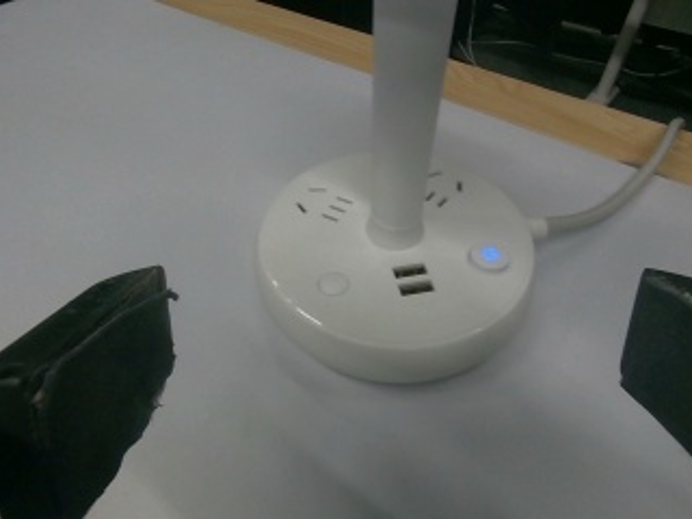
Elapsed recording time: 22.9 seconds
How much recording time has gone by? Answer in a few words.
22.9 seconds
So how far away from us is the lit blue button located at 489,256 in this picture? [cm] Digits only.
18.6
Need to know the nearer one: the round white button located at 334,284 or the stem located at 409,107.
stem
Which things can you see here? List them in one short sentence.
I can see a round white base with sockets, USB ports, buttons and an upright stem, a pale cable, a pale tabletop with a wooden edge, and two dark gripper fingers.
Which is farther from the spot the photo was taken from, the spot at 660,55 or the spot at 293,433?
spot at 660,55
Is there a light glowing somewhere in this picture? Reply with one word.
Yes
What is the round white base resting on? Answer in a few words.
A pale, flat tabletop
